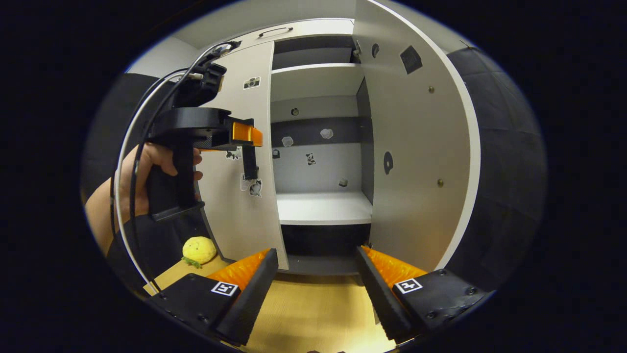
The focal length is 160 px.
Find which of the spot at pixel (261,234) and the spot at pixel (309,106) lies farther from the camera.
A. the spot at pixel (261,234)
B. the spot at pixel (309,106)
B
Find the depth of the spot at pixel (373,241).
A. 312 millimetres
B. 524 millimetres
A
Depth-wise, how much farther is the spot at pixel (295,223) than the spot at pixel (410,140)?
A. 449 millimetres
B. 1847 millimetres
C. 911 millimetres
D. 222 millimetres
D
Check whether the spot at pixel (403,225) lies at a greater depth than the spot at pixel (235,199).
A. No
B. Yes
A
I want to know how far the spot at pixel (410,140) is from the spot at pixel (295,223).
A. 103 millimetres
B. 323 millimetres
C. 221 millimetres
D. 151 millimetres
B
